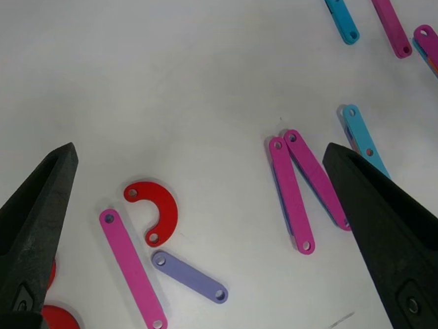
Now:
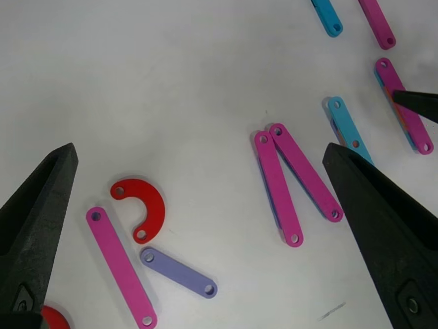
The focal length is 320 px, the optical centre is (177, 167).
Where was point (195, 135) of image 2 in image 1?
[209, 139]
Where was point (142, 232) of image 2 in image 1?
[155, 235]
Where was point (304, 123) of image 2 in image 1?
[318, 130]
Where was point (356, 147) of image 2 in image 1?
[369, 155]
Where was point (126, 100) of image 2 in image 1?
[141, 102]
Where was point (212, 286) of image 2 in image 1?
[222, 291]
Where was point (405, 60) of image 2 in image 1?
[421, 69]
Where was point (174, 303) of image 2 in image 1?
[184, 307]
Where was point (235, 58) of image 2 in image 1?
[251, 63]
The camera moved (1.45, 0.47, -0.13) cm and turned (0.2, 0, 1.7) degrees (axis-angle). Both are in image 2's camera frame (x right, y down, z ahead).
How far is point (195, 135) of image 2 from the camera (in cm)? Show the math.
In image 1: (209, 139)
Lens distortion: small
With the camera's turn undone = (209, 139) rotated by (-0.2, 0, -1.7) degrees = (208, 139)
Parallax in x = 208 − 195 = 13 px
Pixels from centre = 208 − 177 = 31 px
Depth = (focal length × move right − pixels from centre × move ahead) / parallax = (320 × 1.45 − 31 × (-0.13)) / 13 = (464 − (-4.03)) / 13 = 468.03 / 13 = 36.0 cm
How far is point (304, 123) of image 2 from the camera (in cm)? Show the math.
In image 1: (318, 130)
Lens distortion: small
With the camera's turn undone = (318, 130) rotated by (-0.2, 0, -1.7) degrees = (317, 127)
Parallax in x = 317 − 304 = 13 px
Pixels from centre = 317 − 177 = 140 px
Depth = (focal length × move right − pixels from centre × move ahead) / parallax = (320 × 1.45 − 140 × (-0.13)) / 13 = (464 − (-18.2)) / 13 = 482.2 / 13 = 37.1 cm
